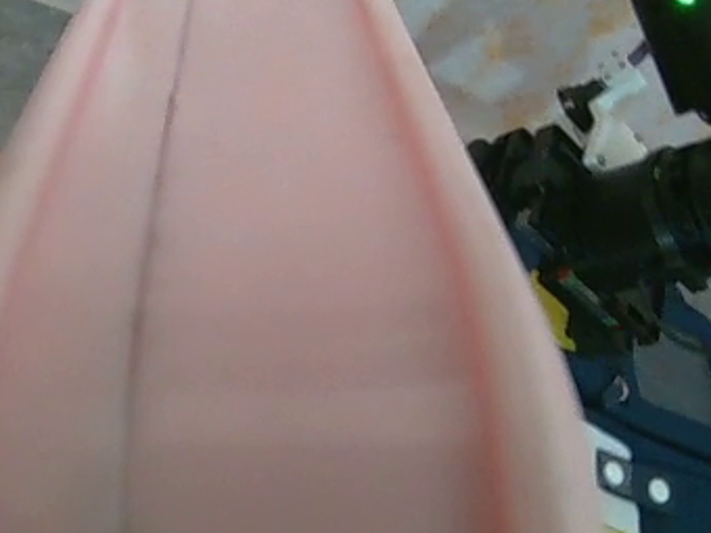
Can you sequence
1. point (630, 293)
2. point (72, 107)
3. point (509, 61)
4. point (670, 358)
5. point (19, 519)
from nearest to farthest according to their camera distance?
point (19, 519)
point (72, 107)
point (630, 293)
point (670, 358)
point (509, 61)

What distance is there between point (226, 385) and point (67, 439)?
0.47 inches

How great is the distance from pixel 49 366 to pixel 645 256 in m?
0.348

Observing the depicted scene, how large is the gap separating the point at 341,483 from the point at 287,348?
1.1 centimetres

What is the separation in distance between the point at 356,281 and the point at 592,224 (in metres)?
0.341

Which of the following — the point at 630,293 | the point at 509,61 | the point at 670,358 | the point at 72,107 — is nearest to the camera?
the point at 72,107

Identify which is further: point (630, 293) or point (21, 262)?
point (630, 293)

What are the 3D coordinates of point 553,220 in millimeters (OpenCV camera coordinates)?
(90, -22, 399)

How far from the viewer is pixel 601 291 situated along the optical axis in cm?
40.3

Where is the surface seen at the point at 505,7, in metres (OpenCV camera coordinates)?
(0.130, -0.230, 0.737)

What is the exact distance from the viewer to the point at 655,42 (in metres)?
0.354

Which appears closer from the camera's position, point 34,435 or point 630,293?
point 34,435

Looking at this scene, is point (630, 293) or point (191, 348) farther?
point (630, 293)

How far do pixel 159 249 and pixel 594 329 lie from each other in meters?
0.377

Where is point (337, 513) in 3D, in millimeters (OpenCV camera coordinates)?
(-1, 16, 57)

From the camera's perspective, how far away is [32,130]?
6.9 centimetres

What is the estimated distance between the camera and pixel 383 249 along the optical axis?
0.228 feet

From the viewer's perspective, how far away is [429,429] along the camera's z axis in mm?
60

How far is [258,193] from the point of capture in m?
0.072

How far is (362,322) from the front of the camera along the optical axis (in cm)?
6.5

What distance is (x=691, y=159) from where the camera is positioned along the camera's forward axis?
14.36 inches

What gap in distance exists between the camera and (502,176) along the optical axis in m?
0.408
